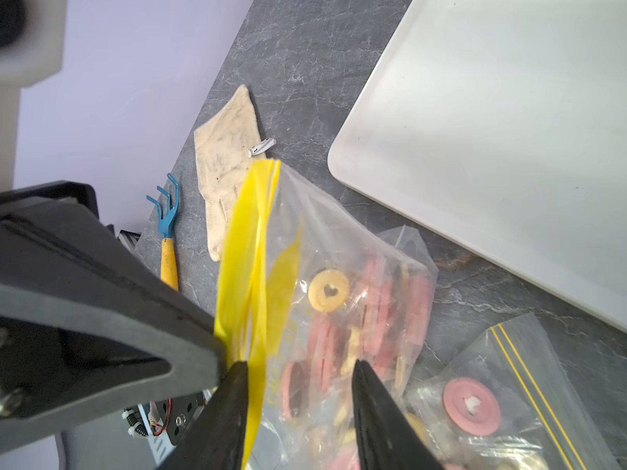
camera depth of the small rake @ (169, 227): 44.0 centimetres
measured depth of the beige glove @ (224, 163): 39.8 centimetres
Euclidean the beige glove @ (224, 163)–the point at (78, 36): 28.8 centimetres
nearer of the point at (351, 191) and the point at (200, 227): The point at (351, 191)
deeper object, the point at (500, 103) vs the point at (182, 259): The point at (182, 259)
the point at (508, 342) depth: 19.4 centimetres
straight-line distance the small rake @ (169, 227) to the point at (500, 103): 46.8 centimetres
